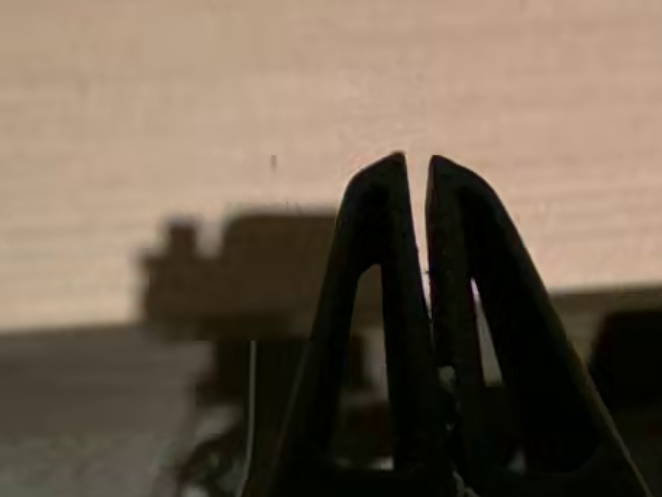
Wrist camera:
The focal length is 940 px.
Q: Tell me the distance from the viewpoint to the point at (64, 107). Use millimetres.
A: 294 millimetres
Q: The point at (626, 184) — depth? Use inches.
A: 11.5 inches
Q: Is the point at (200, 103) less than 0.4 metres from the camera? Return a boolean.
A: true
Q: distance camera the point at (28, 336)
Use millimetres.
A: 273 millimetres
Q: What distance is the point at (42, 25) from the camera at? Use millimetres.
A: 301 millimetres
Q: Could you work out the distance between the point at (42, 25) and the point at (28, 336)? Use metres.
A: 0.102 metres
